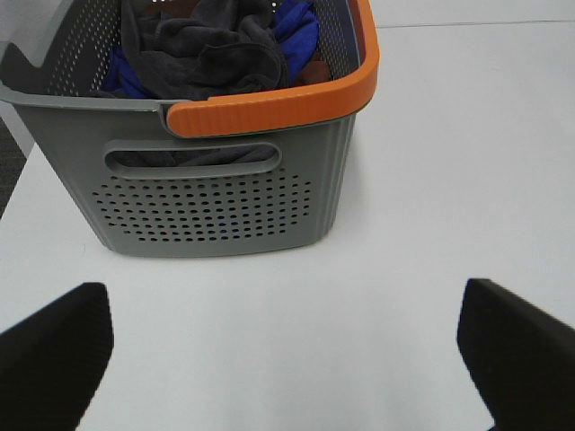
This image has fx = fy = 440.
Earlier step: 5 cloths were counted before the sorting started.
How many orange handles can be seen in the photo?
There is one orange handle in view.
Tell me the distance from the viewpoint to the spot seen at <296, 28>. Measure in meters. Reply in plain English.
Approximately 0.539 m.
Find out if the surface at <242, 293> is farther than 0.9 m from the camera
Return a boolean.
False
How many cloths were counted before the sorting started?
5 cloths
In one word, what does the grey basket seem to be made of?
Plastic
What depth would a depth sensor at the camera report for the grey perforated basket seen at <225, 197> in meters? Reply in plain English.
Maybe 0.345 m.
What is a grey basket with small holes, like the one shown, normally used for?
It is normally used for holding and carrying things such as laundry.
